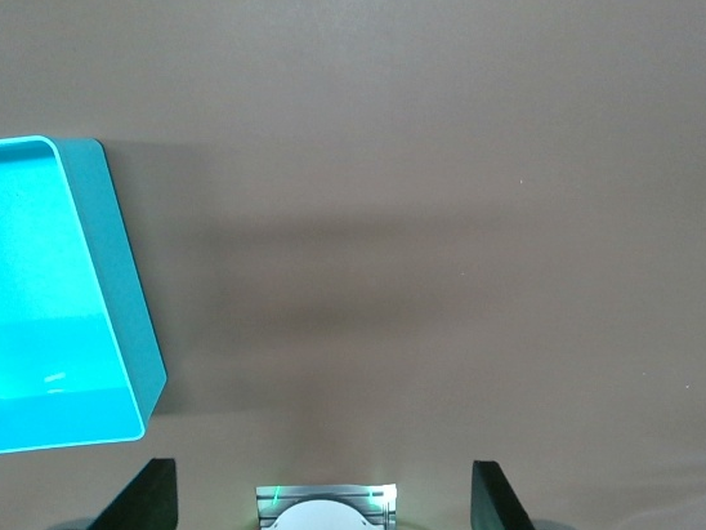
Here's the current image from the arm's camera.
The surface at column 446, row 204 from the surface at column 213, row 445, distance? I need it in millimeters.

About 439 mm apart.

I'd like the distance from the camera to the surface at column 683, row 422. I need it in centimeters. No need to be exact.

I'd say 66 cm.

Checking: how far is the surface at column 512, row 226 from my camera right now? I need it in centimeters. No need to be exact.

It's about 57 cm away.

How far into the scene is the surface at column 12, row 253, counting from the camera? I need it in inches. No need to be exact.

22 in.

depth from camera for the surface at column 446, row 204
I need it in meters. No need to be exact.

About 0.56 m.

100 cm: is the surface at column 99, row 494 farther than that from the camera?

No

